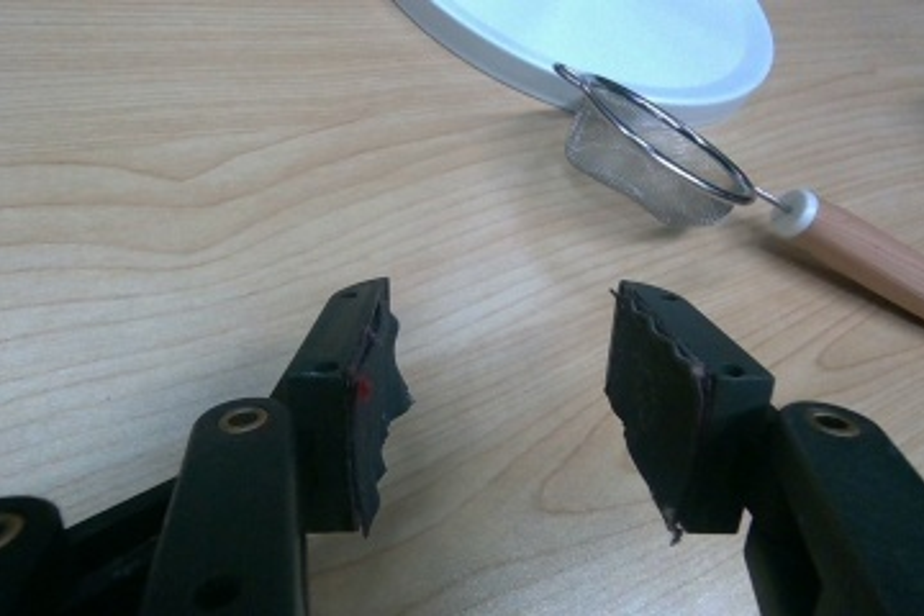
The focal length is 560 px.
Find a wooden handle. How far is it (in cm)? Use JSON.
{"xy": [838, 237], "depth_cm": 18.9}
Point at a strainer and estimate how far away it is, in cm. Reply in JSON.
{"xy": [635, 147], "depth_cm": 16.8}
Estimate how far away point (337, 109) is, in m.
0.186
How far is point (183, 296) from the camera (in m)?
0.138
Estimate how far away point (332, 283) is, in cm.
15.1
